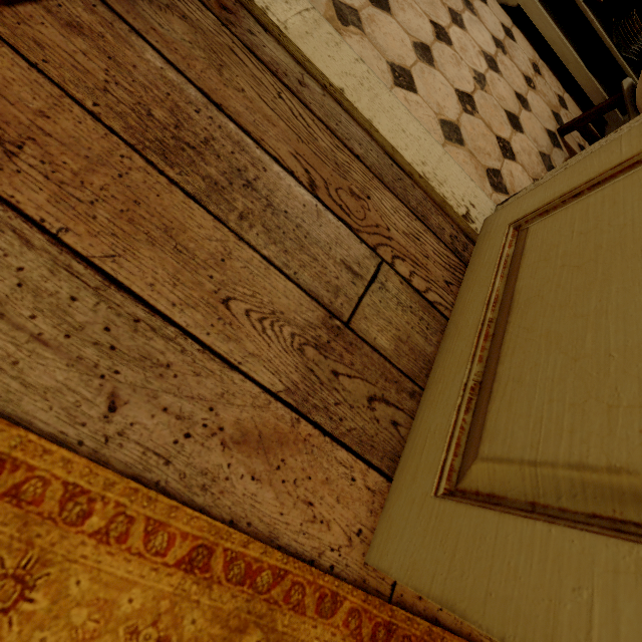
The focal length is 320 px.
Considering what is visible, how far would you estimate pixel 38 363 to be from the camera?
48 centimetres

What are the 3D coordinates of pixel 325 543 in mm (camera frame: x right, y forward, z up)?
(8, 603, -417)

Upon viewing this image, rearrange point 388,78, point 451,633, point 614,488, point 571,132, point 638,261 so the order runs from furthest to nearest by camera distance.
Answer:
1. point 571,132
2. point 388,78
3. point 451,633
4. point 638,261
5. point 614,488

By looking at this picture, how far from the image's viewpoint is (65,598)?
414mm

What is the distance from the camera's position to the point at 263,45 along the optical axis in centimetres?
91

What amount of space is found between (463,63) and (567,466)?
6.03 feet

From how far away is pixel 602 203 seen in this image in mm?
717

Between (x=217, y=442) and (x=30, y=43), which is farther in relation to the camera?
(x=30, y=43)

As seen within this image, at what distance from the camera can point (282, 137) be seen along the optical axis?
0.84m

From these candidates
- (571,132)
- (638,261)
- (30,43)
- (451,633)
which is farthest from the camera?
(571,132)

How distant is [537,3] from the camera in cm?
199

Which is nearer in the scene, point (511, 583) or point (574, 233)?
point (511, 583)

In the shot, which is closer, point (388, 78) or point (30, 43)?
point (30, 43)

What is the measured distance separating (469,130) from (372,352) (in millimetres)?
1175

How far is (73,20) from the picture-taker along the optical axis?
66 centimetres

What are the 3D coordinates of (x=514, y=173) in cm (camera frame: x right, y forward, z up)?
(87, 145, 67)

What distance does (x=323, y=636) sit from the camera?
54cm

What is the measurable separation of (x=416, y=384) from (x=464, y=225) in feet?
2.04

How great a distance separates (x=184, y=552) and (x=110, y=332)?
364 mm

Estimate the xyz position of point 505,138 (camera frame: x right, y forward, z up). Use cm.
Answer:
(87, 151, 86)

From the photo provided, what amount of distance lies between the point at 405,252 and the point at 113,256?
0.73m

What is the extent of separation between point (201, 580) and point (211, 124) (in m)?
0.89

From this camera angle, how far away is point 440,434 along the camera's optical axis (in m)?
0.65
